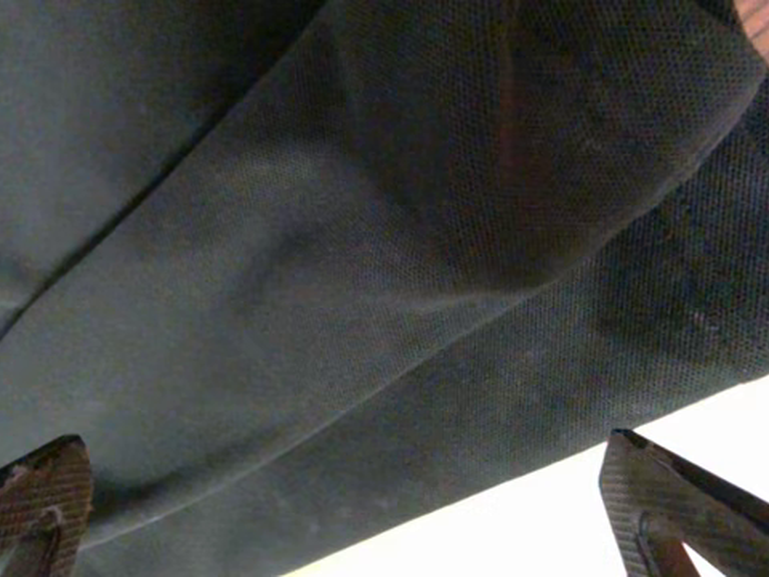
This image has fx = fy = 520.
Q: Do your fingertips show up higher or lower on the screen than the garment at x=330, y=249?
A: The fingertips are lower in the image.
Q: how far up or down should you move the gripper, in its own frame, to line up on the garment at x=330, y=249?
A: You need 2.3 cm up.
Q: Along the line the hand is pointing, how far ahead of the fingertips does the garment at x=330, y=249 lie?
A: The garment at x=330, y=249: 5.7 cm.
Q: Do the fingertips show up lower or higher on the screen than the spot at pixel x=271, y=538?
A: In the image, the fingertips appear higher than the spot at pixel x=271, y=538.
